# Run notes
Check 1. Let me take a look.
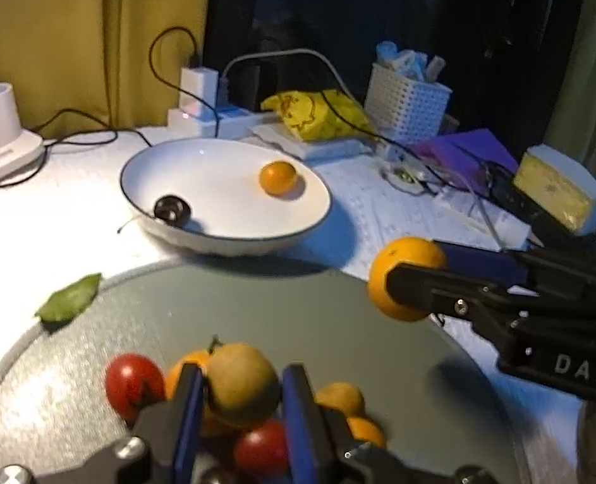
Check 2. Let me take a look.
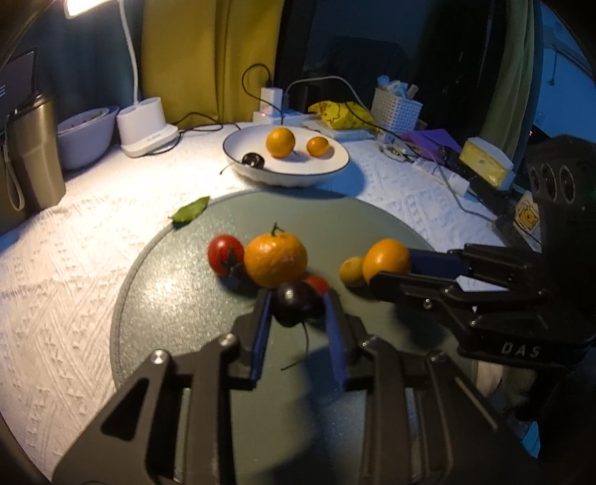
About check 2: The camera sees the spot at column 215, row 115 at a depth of 41 cm.
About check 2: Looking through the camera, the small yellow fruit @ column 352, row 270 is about 17 cm away.
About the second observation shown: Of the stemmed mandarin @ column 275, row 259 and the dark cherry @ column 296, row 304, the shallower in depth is the dark cherry.
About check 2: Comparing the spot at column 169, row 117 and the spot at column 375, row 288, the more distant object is the spot at column 169, row 117.
